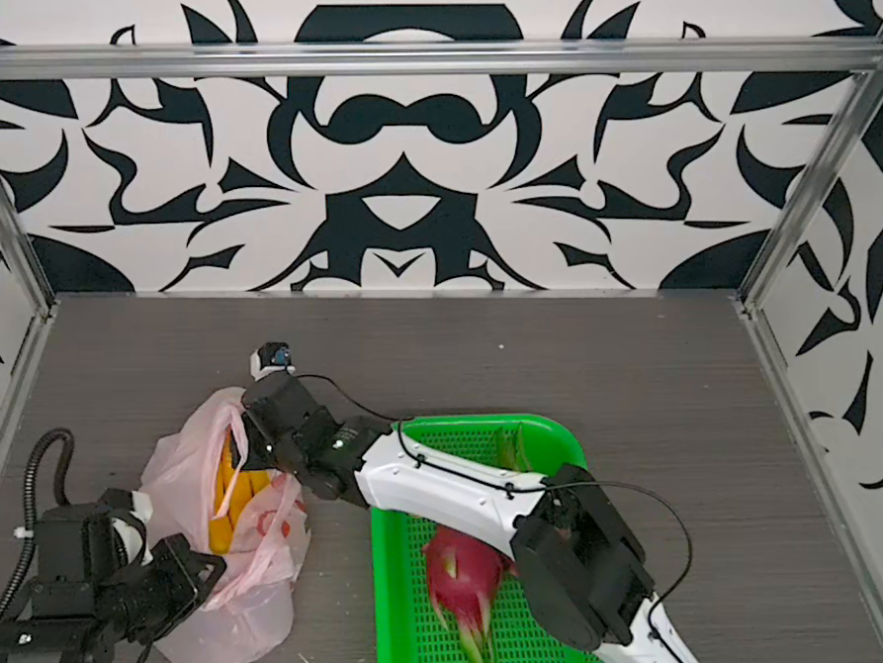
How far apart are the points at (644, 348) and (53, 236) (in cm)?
96.3
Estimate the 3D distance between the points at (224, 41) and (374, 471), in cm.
60.6
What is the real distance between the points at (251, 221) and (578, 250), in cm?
53.6
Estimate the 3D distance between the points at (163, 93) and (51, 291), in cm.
44.9
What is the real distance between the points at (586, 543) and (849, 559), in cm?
57.6
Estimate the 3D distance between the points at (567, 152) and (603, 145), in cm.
5.2
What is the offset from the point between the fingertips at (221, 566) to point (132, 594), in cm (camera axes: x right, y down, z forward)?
-5.5, -1.0, -13.6
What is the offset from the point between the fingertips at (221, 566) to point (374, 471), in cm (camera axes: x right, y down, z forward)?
16.4, -11.8, -11.9
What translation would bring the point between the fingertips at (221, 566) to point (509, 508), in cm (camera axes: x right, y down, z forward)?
27.2, -10.0, -20.5
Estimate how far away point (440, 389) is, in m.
1.116
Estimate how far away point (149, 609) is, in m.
0.685
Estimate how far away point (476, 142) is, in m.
1.081
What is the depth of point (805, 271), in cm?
116.3
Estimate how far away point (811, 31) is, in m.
0.953
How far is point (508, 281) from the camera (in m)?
1.282
